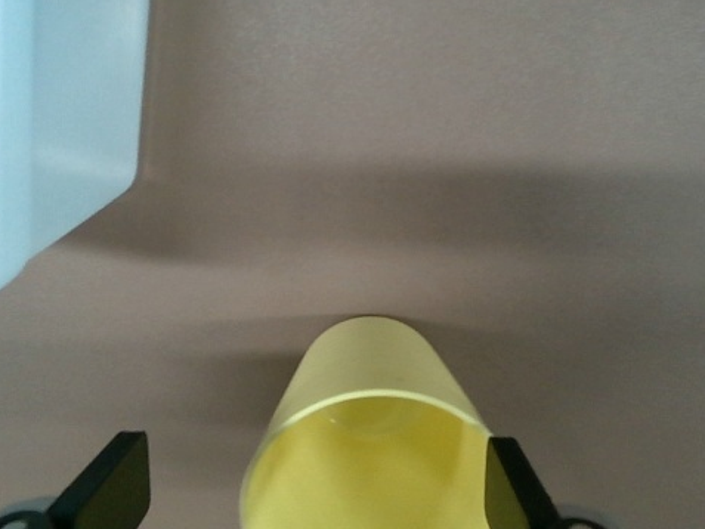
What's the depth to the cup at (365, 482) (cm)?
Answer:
approximately 21.3cm
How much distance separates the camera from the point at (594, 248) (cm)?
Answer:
approximately 22.0cm
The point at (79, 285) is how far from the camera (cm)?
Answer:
approximately 22.5cm
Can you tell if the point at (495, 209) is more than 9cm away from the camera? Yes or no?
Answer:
yes
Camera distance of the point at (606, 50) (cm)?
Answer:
approximately 20.1cm
